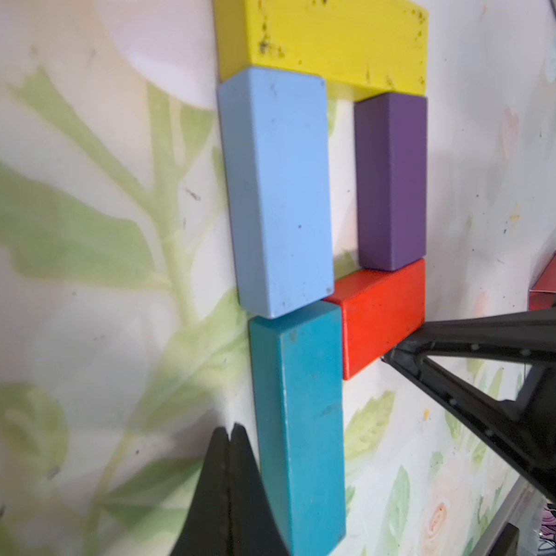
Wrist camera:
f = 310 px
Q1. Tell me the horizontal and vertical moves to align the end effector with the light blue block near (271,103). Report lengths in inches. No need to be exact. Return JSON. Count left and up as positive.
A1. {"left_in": 0, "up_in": 3}

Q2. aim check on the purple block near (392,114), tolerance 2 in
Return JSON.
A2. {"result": false}

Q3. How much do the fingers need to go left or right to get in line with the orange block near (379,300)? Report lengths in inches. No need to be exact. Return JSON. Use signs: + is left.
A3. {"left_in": -2}

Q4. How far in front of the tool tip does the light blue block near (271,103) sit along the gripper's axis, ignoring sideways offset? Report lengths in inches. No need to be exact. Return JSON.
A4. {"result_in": 1}

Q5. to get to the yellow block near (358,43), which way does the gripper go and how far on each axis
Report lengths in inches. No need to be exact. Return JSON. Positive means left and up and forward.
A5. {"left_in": -2, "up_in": 4, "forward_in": 2}

